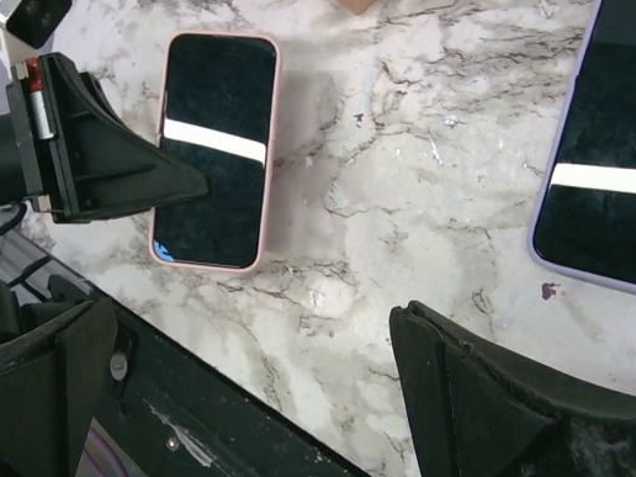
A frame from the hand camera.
Seen from the camera, the pink phone case @ (268, 179) lies at a depth of 30 cm.
